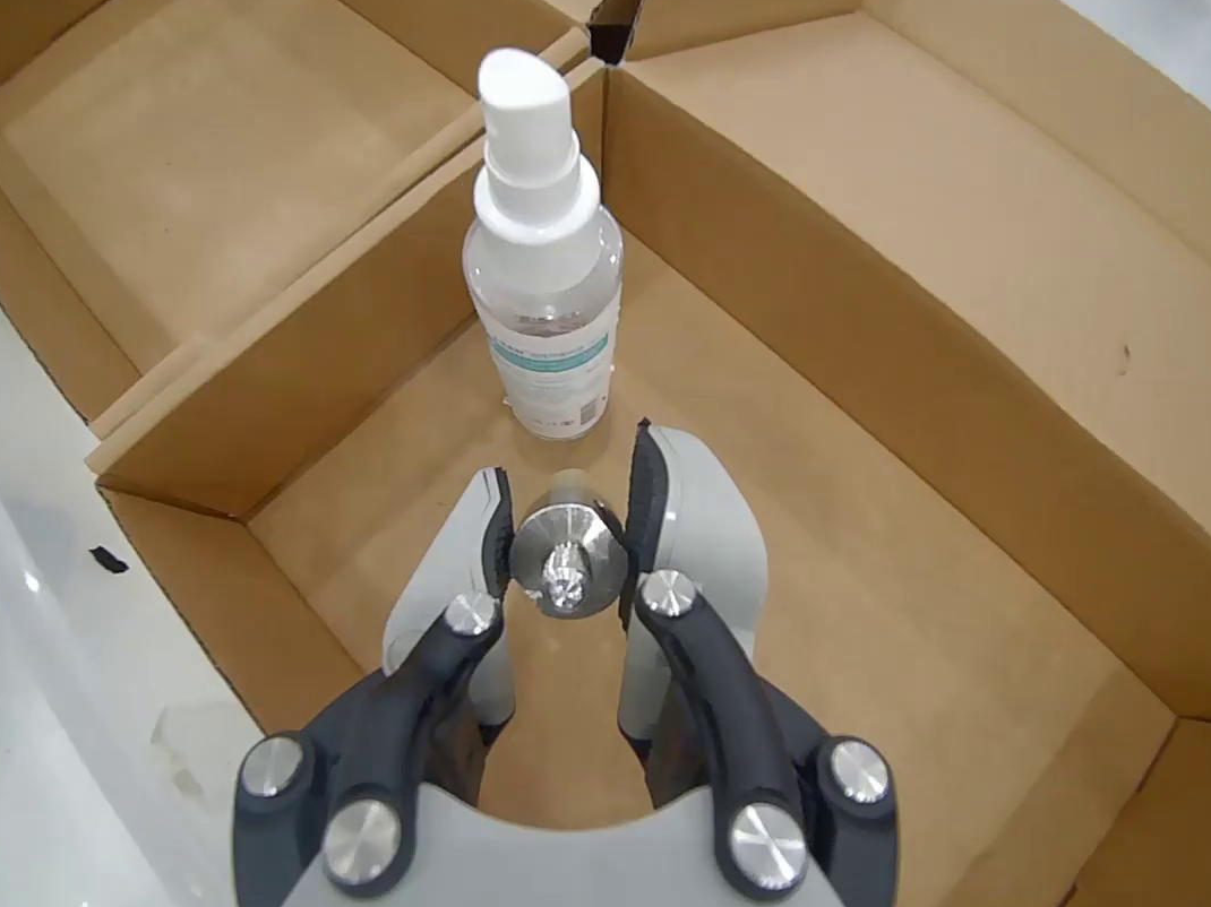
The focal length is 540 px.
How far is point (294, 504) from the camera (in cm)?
21.4
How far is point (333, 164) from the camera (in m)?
0.253
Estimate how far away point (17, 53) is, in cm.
27.8
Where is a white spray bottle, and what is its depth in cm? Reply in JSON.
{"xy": [544, 245], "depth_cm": 11.2}
